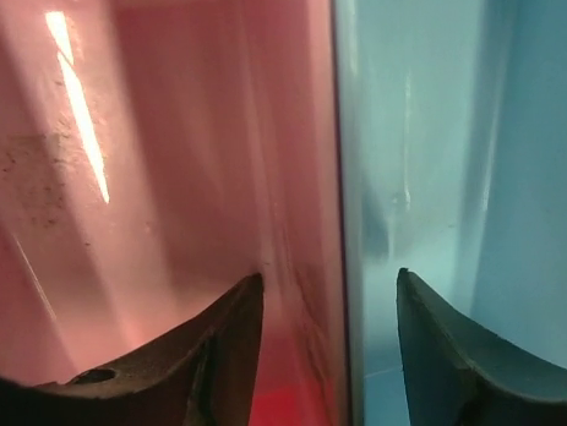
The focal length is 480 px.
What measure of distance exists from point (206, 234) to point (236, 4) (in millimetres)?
62

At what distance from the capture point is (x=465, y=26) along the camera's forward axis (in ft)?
0.398

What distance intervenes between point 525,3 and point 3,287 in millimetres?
150

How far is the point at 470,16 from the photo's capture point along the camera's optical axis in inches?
4.74

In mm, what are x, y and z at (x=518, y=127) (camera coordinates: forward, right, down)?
(131, 67, -24)

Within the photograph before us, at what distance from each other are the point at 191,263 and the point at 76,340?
0.140 feet

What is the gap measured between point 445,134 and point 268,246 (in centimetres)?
6.2

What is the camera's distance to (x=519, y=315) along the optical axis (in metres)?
0.148

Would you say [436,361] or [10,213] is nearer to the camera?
[436,361]

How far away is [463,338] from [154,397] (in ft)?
0.188

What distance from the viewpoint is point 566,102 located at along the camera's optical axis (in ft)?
0.366

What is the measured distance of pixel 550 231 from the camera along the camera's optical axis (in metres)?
0.126

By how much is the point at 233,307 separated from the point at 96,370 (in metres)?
0.037

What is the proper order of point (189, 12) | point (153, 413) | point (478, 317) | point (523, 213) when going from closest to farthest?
point (153, 413) → point (189, 12) → point (523, 213) → point (478, 317)

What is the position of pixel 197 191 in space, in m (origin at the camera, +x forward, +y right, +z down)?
(0.132, -0.023, -0.006)

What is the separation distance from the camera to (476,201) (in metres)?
0.153

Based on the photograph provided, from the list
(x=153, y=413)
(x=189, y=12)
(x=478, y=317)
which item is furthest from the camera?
(x=478, y=317)

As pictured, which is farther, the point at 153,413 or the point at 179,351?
the point at 179,351

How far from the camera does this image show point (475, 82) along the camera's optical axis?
13.0 centimetres

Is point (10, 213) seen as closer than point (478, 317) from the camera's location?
Yes

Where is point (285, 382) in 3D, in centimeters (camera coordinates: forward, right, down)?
(17.5, 0.1, 6.2)

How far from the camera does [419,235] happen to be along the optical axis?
0.510ft

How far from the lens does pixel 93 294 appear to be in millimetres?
142
